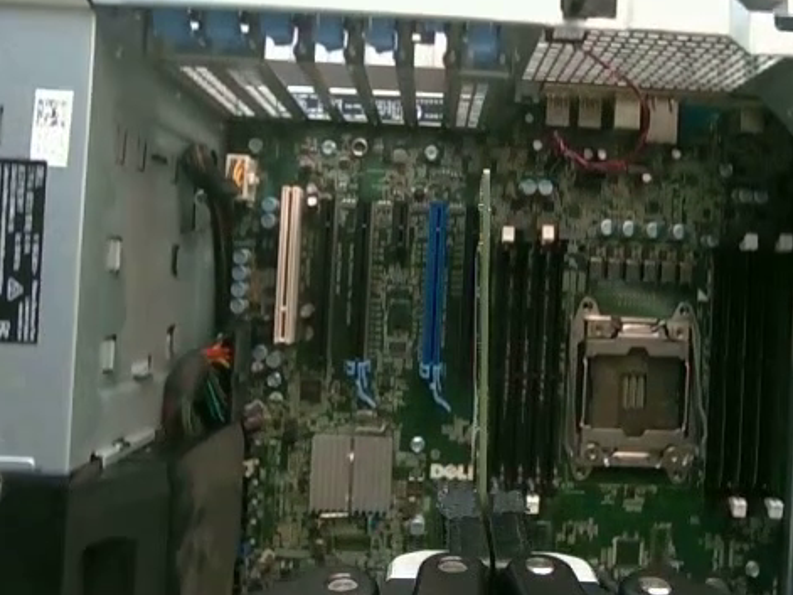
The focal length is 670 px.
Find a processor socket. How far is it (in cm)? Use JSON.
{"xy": [630, 393], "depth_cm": 37.6}
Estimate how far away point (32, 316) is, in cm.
22.8
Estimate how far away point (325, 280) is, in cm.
36.9
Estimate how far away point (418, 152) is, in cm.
38.0
